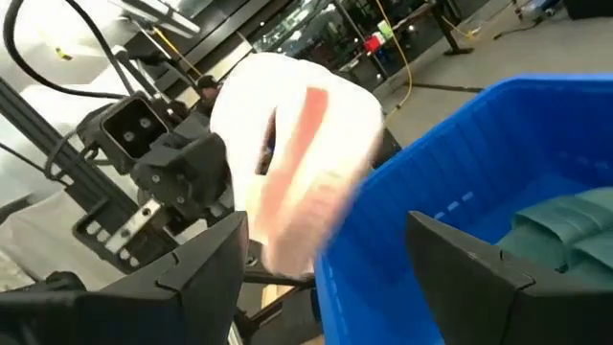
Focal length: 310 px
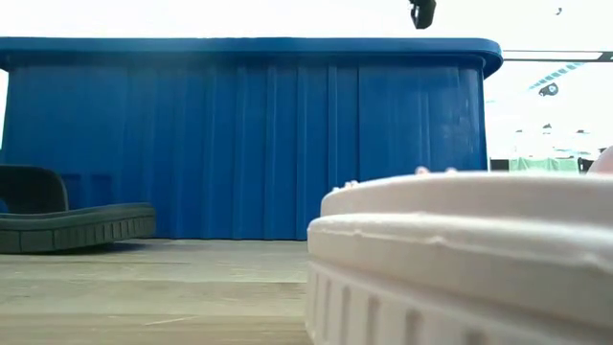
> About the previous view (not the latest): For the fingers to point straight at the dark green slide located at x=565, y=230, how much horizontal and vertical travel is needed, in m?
Right: 0.324 m, then down: 0.157 m
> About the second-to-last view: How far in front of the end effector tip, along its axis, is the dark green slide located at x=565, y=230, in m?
0.249 m
